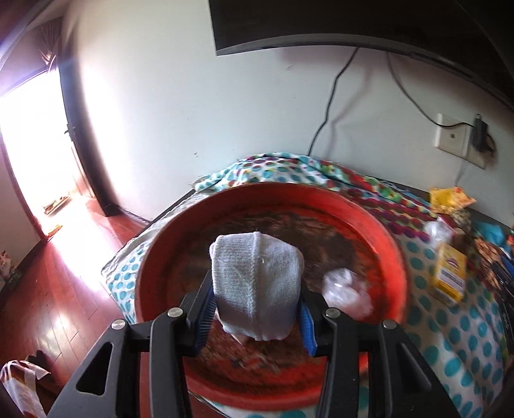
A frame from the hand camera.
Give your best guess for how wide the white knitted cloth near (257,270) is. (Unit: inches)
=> 1.6 inches.
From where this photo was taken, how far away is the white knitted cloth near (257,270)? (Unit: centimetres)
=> 8.6 centimetres.
